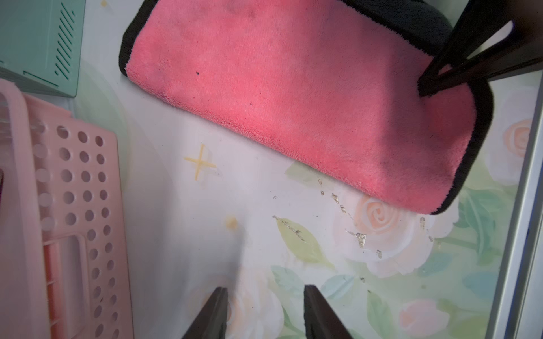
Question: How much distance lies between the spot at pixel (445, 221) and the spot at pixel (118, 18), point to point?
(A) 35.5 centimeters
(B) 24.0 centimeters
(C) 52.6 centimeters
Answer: A

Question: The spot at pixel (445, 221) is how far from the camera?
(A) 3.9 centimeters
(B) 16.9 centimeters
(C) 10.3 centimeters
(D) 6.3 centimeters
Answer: B

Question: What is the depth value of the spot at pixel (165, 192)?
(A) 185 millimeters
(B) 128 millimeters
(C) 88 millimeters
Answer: A

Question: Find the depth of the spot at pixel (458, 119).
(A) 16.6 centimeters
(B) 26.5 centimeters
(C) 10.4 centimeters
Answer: A

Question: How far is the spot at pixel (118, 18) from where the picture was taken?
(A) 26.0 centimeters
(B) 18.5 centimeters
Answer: B

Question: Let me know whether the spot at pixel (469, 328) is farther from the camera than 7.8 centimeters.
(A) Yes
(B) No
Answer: A

